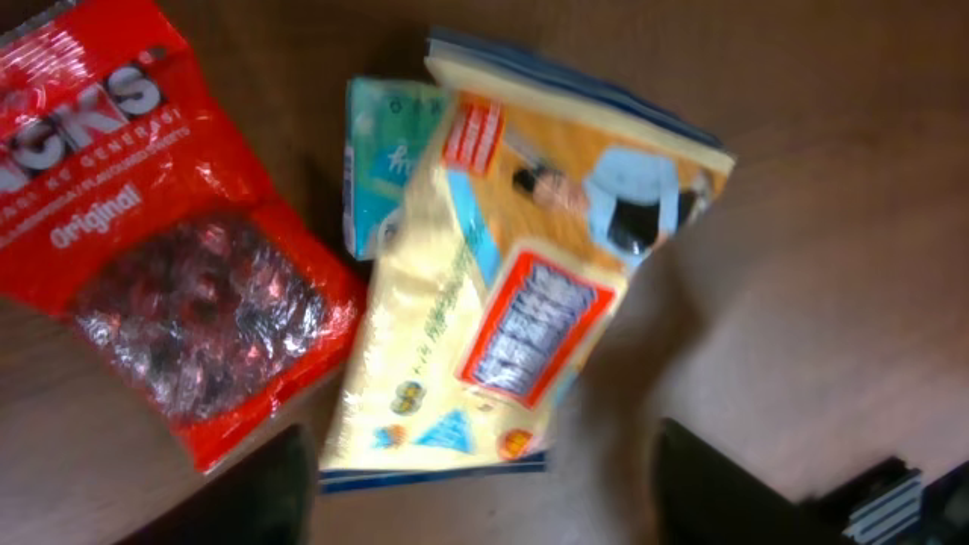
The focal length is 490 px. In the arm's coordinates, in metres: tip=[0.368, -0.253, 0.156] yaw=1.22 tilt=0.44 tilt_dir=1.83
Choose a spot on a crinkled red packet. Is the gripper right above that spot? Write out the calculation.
Crinkled red packet: at (159, 250)
Going straight down, the gripper lands at: (372, 285)
Gap right in the image ~ -0.079 m
Gap up in the image ~ 0.022 m
Image right, in the arm's axes = (cos(yaw), sin(yaw)) = (cos(1.22), sin(1.22)) = (0.344, 0.939)
Image up, in the arm's axes = (-sin(yaw), cos(yaw)) = (-0.939, 0.344)
Move = gap right * image right + gap up * image up = -0.079 * (0.344, 0.939) + 0.022 * (-0.939, 0.344) = (-0.048, -0.067) m
New position = tip + move = (0.368, -0.253) + (-0.048, -0.067) = (0.320, -0.320) m
Length of the move = sqrt((-0.048)**2 + (-0.067)**2) = 0.082 m
Lined up (within 0.02 m)? 0.082 >= 0.02, so no
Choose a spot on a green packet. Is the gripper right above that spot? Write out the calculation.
Green packet: at (395, 108)
Going straight down, the gripper lands at: (372, 285)
Gap right in the image ~ 0.011 m
Gap up in the image ~ 0.078 m
Image right, in the arm's axes = (cos(yaw), sin(yaw)) = (cos(1.22), sin(1.22)) = (0.344, 0.939)
Image up, in the arm's axes = (-sin(yaw), cos(yaw)) = (-0.939, 0.344)
Move = gap right * image right + gap up * image up = 0.011 * (0.344, 0.939) + 0.078 * (-0.939, 0.344) = (-0.069, 0.037) m
New position = tip + move = (0.368, -0.253) + (-0.069, 0.037) = (0.299, -0.216) m
Length of the move = sqrt((-0.069)**2 + 0.037**2) = 0.078 m
Lined up (within 0.02 m)? 0.078 >= 0.02, so no
